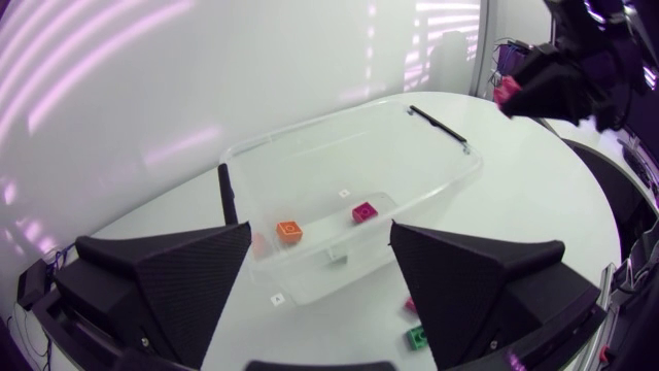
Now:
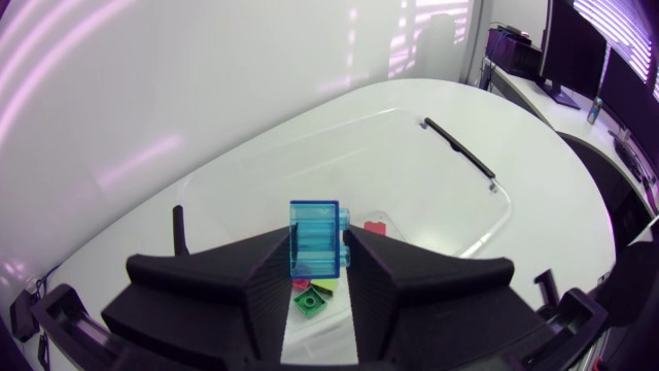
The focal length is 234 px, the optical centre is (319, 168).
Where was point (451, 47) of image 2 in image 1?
[463, 64]
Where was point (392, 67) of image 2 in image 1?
[408, 81]
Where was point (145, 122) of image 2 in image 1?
[190, 112]
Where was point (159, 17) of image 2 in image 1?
[208, 24]
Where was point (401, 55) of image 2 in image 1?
[415, 70]
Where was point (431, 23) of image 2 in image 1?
[444, 40]
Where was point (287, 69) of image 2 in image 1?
[314, 78]
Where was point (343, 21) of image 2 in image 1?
[362, 37]
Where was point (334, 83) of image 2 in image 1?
[354, 93]
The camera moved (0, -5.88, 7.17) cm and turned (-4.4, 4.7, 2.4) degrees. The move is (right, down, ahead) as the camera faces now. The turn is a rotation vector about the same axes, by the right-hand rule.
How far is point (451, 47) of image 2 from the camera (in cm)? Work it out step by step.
Match in image 1: (463, 64)
Lens distortion: too large to triangulate
Depth ≈ 100.4 cm
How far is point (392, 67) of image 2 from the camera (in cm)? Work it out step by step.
Match in image 1: (408, 81)
Lens distortion: too large to triangulate
Depth ≈ 76.3 cm
